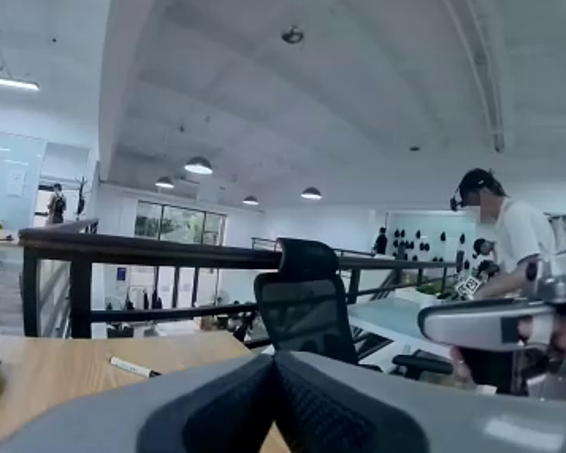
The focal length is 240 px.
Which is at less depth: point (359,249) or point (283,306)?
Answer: point (283,306)
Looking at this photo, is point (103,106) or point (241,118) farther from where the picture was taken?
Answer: point (241,118)
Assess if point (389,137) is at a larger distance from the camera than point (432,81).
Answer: Yes
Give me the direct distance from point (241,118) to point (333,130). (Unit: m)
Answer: 1.73
